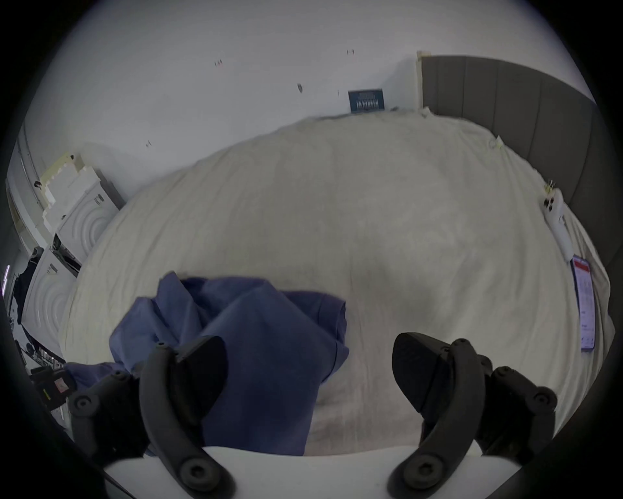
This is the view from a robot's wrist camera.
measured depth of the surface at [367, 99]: 680 mm.
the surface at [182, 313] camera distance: 181 mm.
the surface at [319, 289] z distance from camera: 184 mm.
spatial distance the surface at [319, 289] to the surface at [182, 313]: 169 mm.
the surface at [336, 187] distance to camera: 280 mm.
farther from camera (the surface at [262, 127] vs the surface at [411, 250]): The surface at [262, 127].
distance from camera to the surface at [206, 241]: 276 mm.
